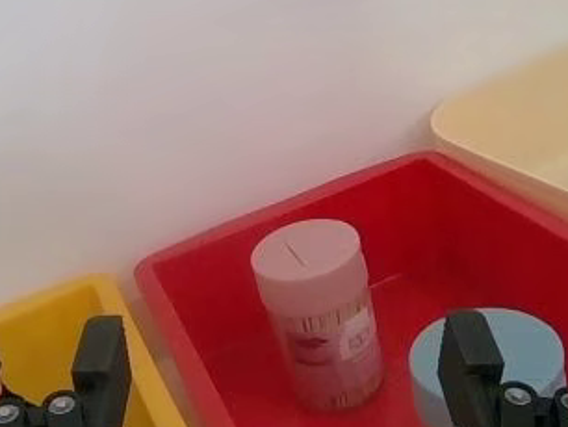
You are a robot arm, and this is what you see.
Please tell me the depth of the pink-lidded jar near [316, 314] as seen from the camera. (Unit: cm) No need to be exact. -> 32 centimetres.
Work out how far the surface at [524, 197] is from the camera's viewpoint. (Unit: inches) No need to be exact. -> 14 inches.
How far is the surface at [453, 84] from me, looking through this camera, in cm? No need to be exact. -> 49 centimetres.
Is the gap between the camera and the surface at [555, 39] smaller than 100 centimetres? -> Yes.
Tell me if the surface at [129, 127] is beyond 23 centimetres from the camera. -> Yes.
